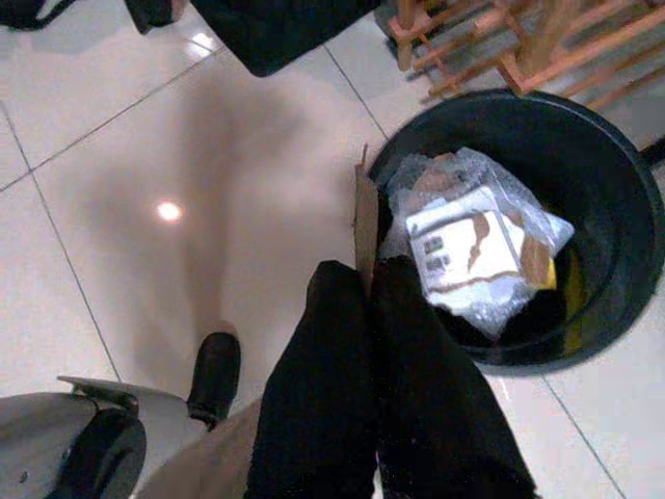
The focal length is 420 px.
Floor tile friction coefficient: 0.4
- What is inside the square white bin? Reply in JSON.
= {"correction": "The bin is round and black, not square and white.", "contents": ["clear bubble wrap", "torn white and brown packaging"]}
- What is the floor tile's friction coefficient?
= It is 0.4.
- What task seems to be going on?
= Putting a piece of cardboard in the bin.
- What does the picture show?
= Seen from above, a dark gripper is beside a round black bin holding bubble wrap and torn packaging, on a glossy tiled floor near a wooden rack.
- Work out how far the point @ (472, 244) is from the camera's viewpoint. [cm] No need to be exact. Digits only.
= 43
